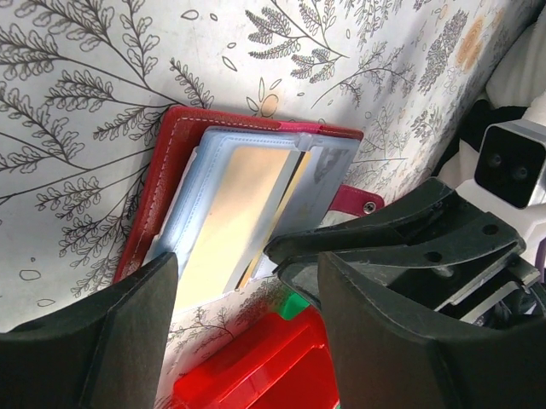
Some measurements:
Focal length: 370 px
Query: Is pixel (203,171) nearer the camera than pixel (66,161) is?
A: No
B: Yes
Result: A: No
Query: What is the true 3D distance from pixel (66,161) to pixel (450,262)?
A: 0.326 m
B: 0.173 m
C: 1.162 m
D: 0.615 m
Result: B: 0.173 m
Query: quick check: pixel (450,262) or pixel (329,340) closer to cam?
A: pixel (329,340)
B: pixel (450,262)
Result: A: pixel (329,340)
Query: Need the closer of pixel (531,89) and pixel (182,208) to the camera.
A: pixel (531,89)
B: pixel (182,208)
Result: B: pixel (182,208)
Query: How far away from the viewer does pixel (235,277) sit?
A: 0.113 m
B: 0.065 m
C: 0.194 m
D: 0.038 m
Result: C: 0.194 m
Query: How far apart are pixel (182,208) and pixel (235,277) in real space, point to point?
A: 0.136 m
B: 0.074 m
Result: B: 0.074 m
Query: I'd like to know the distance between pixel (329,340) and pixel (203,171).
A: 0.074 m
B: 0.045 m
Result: A: 0.074 m
